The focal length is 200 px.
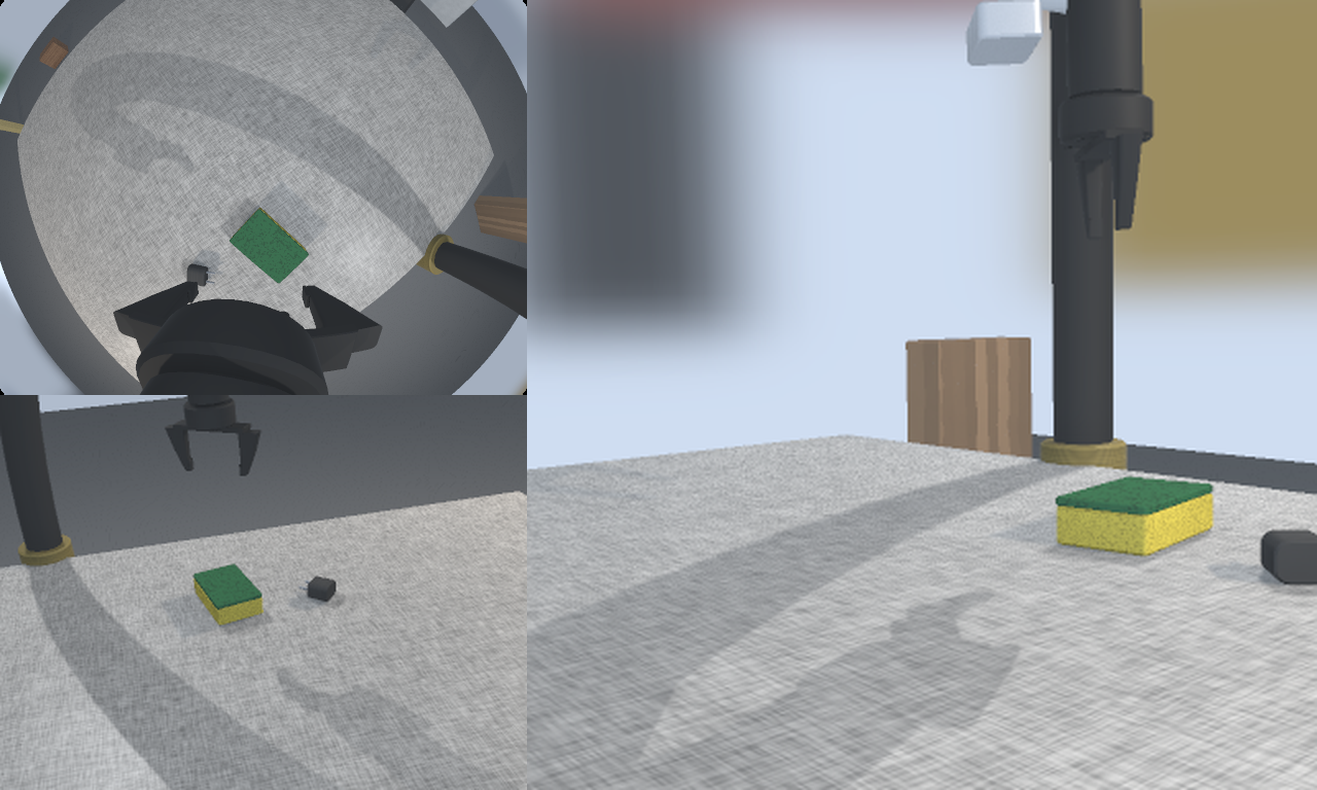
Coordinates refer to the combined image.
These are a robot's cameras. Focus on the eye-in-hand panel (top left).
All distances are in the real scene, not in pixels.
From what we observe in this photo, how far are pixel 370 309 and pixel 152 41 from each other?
1.552 metres

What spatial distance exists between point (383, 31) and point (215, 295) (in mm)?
686

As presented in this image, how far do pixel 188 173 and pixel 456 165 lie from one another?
57.5 centimetres

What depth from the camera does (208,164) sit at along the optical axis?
327mm

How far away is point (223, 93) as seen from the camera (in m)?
0.321

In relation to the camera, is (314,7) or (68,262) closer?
(314,7)

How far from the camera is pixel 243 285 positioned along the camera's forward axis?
1.098ft

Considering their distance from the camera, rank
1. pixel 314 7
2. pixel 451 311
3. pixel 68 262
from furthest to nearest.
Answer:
1. pixel 451 311
2. pixel 68 262
3. pixel 314 7

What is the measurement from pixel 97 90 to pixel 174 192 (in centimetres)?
35.3

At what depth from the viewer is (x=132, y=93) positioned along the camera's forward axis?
12.80 inches

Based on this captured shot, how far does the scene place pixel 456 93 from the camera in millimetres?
303

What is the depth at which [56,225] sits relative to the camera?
1.132 ft

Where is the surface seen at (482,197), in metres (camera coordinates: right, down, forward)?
(1.679, 0.004, 0.899)

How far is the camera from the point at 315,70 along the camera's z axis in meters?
0.315

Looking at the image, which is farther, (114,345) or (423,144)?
(114,345)

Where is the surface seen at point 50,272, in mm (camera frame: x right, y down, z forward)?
(-2054, 731, 1073)

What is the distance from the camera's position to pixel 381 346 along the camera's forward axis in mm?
1015
